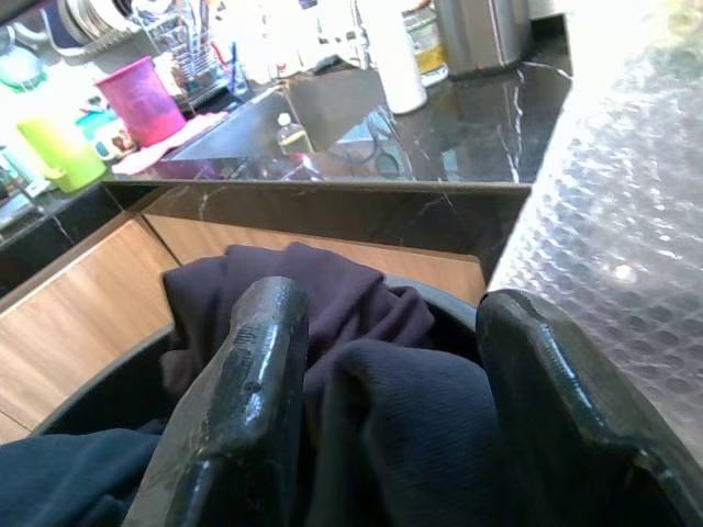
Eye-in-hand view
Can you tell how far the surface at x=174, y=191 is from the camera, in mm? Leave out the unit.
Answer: 926
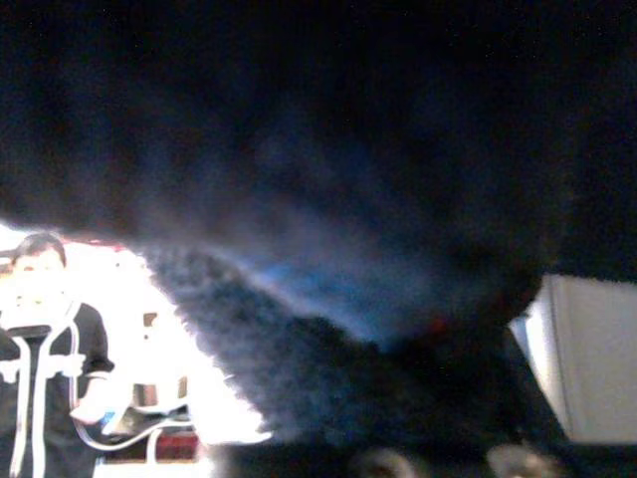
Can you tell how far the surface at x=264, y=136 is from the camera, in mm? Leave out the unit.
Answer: 51
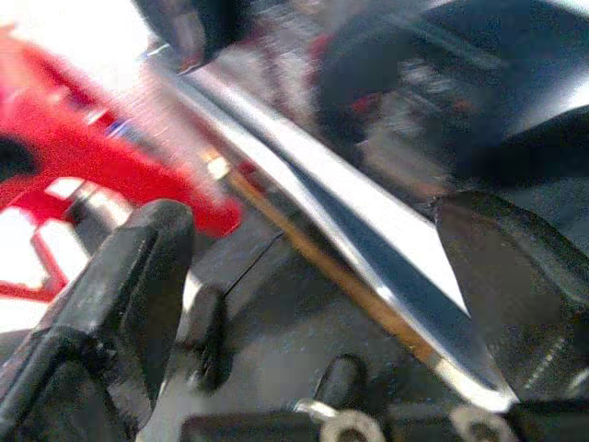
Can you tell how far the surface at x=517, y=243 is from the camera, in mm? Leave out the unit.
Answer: 68
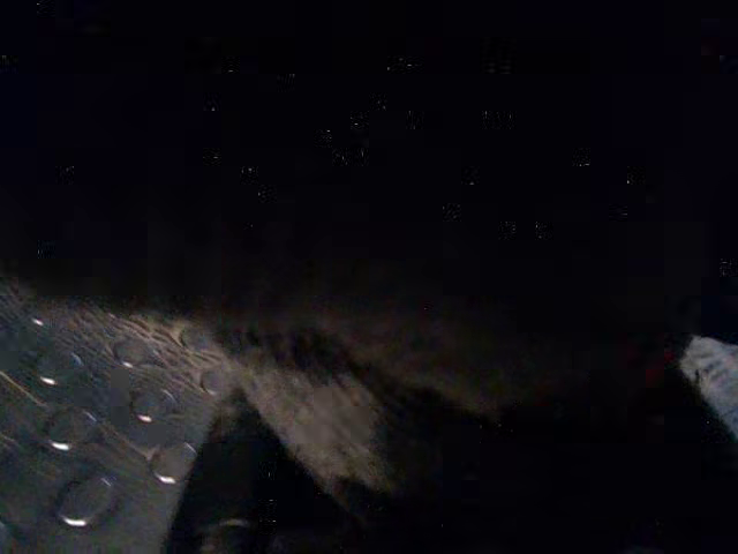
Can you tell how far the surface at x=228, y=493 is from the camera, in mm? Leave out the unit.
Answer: 55
